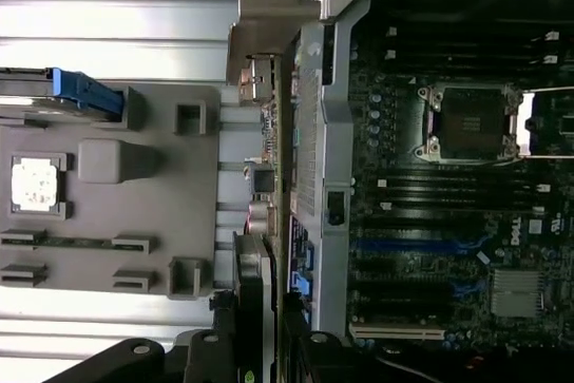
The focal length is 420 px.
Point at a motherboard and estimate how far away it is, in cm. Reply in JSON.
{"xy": [462, 252], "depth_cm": 38.1}
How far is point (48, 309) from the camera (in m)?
0.432
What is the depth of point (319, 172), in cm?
25.6
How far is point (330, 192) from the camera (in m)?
0.244
